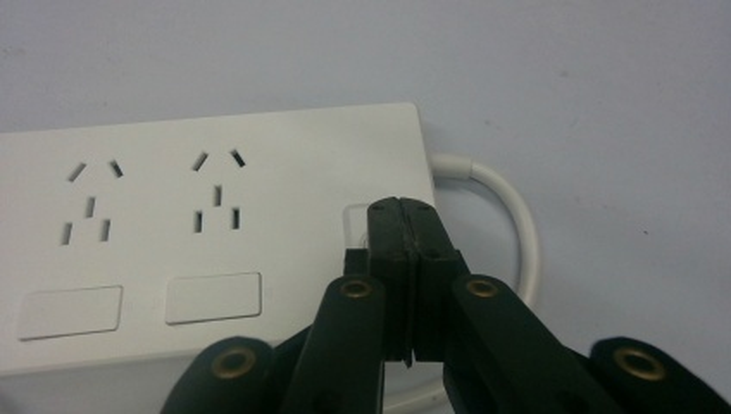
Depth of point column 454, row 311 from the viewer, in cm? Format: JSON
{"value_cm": 6.9}

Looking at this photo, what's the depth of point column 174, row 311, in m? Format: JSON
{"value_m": 0.118}

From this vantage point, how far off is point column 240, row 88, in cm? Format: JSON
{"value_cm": 18.0}

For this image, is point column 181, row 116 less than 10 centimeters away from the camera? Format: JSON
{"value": false}

